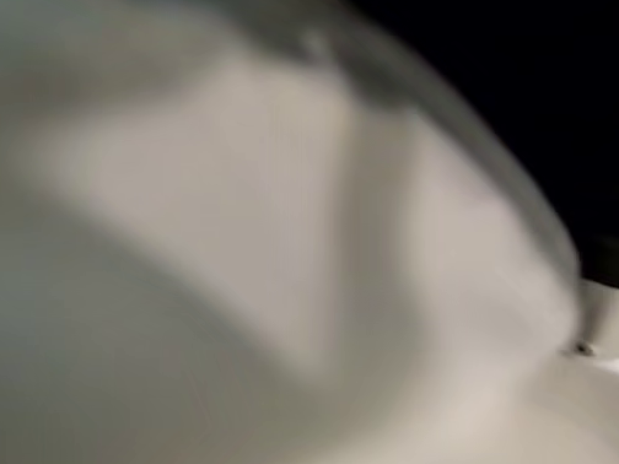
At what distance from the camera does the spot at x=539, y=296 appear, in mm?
~93 mm
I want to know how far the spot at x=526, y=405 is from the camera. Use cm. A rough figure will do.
~9 cm
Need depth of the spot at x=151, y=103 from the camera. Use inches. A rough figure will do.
~3 in
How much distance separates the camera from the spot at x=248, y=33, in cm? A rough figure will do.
~8 cm
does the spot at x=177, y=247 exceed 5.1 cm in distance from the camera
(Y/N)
Y
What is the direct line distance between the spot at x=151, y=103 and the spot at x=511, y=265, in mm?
~84 mm
